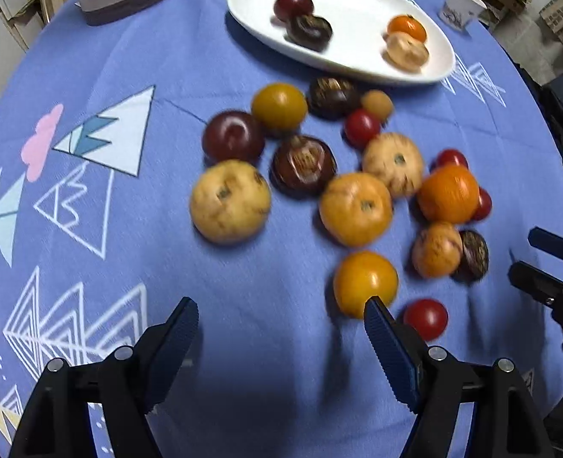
From the viewpoint of this shot, is the surface at [363, 363] under 20 centimetres away?
Answer:
Yes
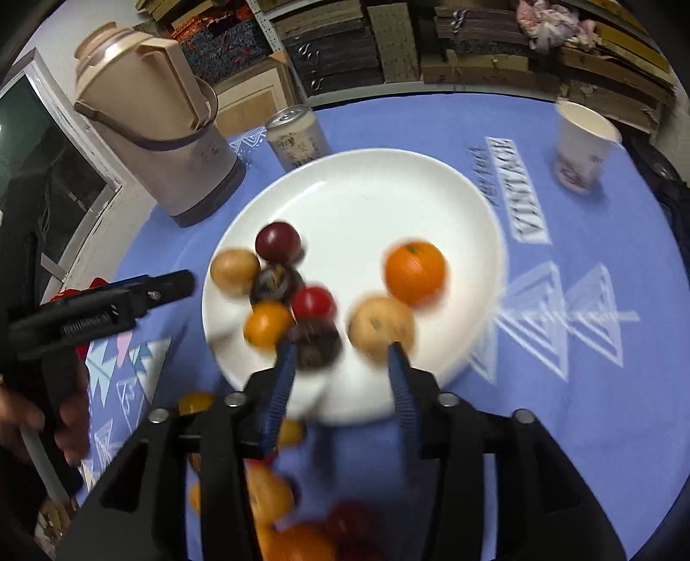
From the viewpoint of this shot, is the small red tomato @ [314, 302] under 35 centimetres away?
Answer:
Yes
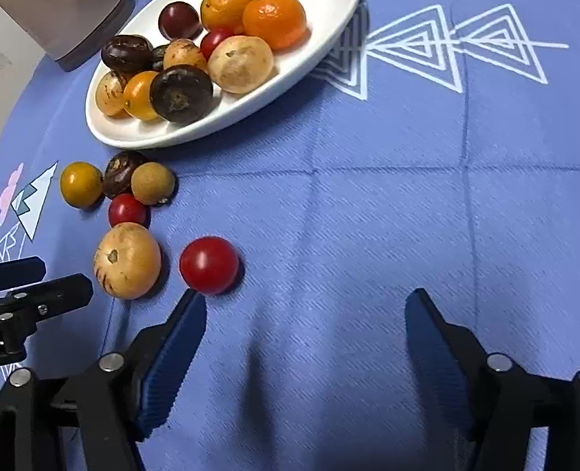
From the viewpoint of this shot, is the surface at [274, 14] under 35 centimetres away?
Answer:
Yes
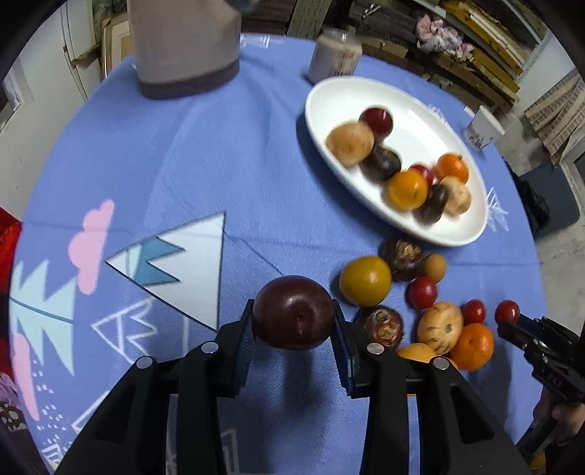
From the viewpoint of this shot, is the white oval plate @ [421, 113] under 10 centimetres away?
Answer:
No
